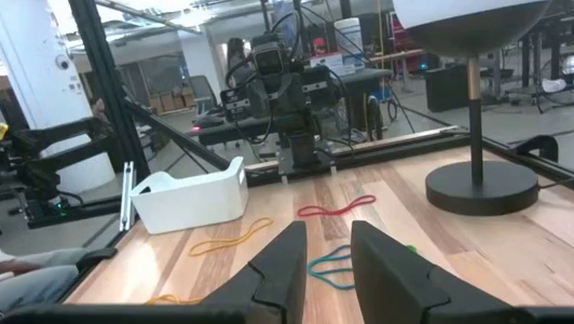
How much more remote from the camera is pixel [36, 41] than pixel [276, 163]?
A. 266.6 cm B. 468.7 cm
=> A. 266.6 cm
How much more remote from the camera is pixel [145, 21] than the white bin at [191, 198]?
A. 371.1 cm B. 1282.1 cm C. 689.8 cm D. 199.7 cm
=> A. 371.1 cm
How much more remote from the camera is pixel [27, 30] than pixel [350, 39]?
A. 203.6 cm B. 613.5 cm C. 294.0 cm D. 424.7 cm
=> A. 203.6 cm
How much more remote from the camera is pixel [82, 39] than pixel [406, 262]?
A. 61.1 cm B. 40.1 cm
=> A. 61.1 cm
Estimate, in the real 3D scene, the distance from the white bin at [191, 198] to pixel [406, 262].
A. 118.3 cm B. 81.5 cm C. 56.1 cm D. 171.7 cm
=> C. 56.1 cm
